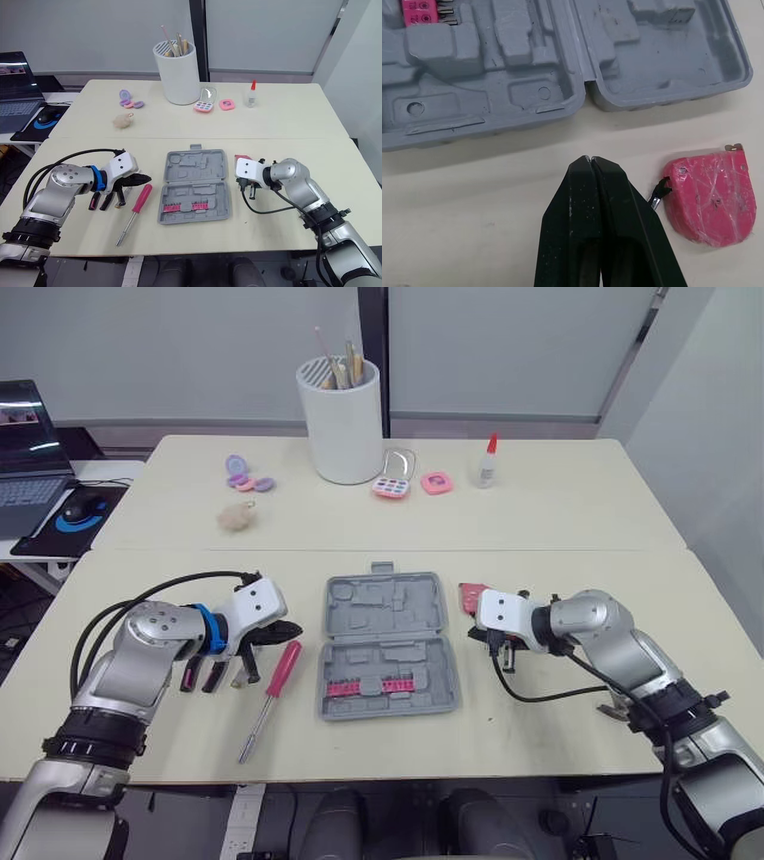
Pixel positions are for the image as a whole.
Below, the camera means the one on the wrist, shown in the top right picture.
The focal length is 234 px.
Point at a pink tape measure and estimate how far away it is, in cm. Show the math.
Position in the image: (710, 200)
Endpoints: (699, 155), (719, 246)
Span in the image = √((719 − 699)² + (246 − 155)²) = 93 px
Real span ≈ 5.7 cm
Distance from the camera = focal length × real span / span in the image = 234 × 5.7 / 93 = 14.3 cm
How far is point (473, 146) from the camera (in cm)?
12.6
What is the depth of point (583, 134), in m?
0.146
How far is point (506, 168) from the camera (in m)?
0.129
